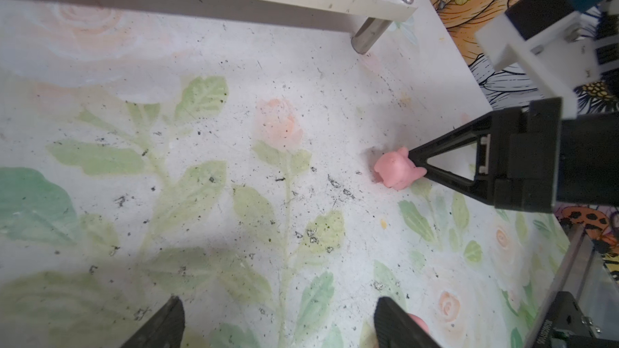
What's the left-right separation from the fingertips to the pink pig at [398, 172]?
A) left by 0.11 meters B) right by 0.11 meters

B

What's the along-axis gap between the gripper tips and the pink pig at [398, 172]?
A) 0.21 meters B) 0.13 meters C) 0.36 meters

B

